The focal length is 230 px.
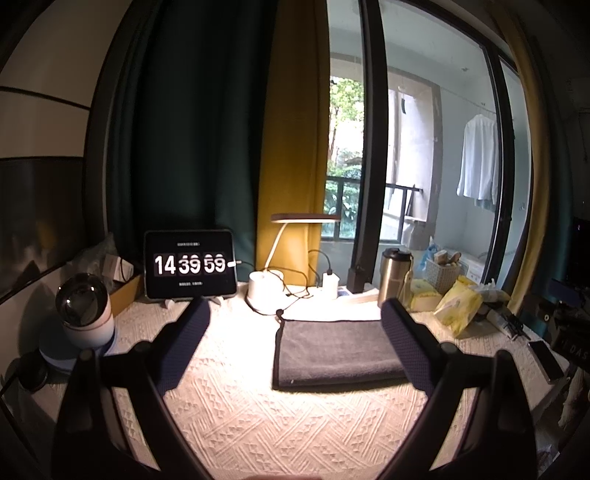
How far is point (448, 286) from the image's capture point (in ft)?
1.925

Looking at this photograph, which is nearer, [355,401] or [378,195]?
[355,401]

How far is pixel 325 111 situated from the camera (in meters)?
0.500

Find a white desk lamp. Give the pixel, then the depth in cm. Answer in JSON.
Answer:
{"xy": [266, 286], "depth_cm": 57.0}

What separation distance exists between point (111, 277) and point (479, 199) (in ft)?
7.635

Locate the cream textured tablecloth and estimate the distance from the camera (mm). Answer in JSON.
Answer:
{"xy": [236, 417], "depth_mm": 242}

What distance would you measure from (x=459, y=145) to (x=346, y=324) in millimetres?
2494

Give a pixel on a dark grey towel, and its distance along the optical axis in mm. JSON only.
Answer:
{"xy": [332, 351], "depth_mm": 401}

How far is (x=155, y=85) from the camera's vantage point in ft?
1.494

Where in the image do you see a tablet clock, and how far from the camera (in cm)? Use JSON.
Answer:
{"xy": [190, 264], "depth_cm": 54.8}

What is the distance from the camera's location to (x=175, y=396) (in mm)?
252

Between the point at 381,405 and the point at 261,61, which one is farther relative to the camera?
the point at 261,61

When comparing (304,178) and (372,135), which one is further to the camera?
(372,135)

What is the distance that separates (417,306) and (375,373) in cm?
30.9

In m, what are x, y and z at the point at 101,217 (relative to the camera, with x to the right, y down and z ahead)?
(-0.544, -0.062, 0.472)

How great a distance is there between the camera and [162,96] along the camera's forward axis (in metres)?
0.471

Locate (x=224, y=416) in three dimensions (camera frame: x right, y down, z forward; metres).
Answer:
(-0.098, 0.255, 0.240)

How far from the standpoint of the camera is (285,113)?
1.623ft

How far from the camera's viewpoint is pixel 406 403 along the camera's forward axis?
26.3cm

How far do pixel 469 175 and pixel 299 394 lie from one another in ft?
7.051

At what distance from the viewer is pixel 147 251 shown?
1.645 feet
